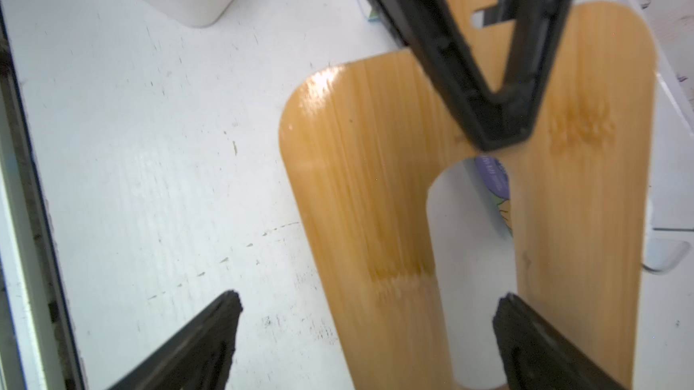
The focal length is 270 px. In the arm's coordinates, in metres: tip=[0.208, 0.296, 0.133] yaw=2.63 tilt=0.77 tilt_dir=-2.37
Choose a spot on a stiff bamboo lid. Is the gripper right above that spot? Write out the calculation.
Stiff bamboo lid: at (372, 187)
Where the gripper would land: (363, 307)
Offset right in the image ~ -0.003 m
Offset up in the image ~ 0.037 m
Image right, in the arm's axes = (cos(yaw), sin(yaw)) = (cos(2.63), sin(2.63)) = (-0.872, 0.490)
Image up, in the arm's axes = (-sin(yaw), cos(yaw)) = (-0.490, -0.872)
Move = offset right * image right + offset up * image up = -0.003 * (-0.872, 0.490) + 0.037 * (-0.490, -0.872) = (-0.016, -0.034) m
Target = tip + move = (0.208, 0.296) + (-0.016, -0.034) = (0.192, 0.262) m
Distance to move = sqrt((-0.016)**2 + (-0.034)**2) = 0.038 m
Lined up (within 0.02 m)? 0.038 >= 0.02, so no
